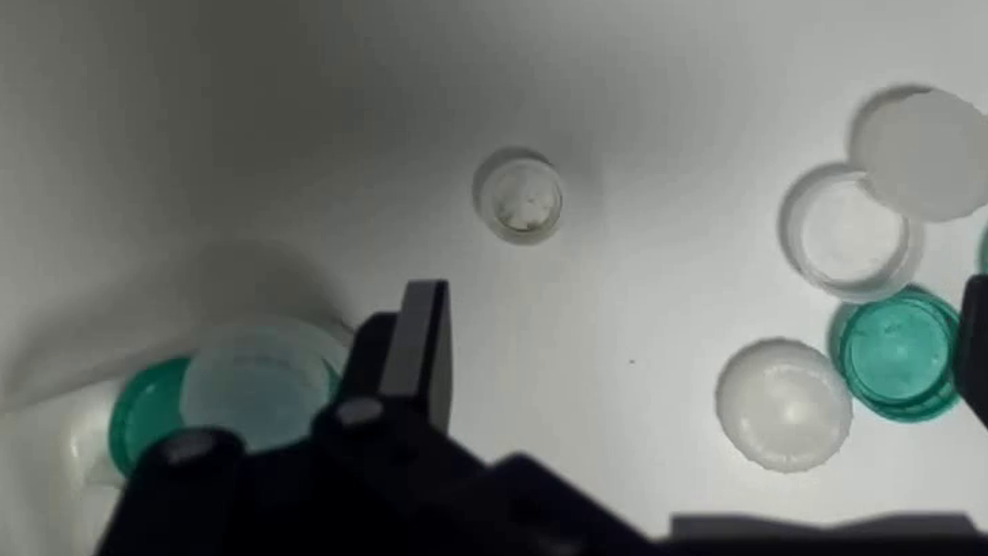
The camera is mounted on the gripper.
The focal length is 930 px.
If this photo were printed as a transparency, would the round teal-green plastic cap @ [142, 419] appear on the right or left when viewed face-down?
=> right
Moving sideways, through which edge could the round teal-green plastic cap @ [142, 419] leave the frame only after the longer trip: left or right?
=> right
